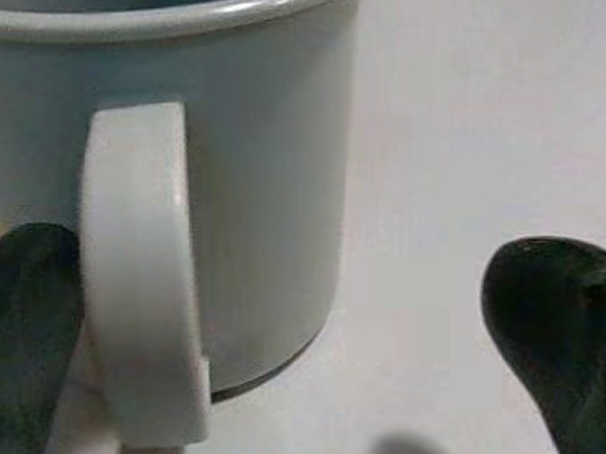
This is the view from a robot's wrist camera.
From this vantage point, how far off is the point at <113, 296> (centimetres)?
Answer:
About 8.0 cm.
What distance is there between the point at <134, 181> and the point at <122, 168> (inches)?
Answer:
About 0.1 in.
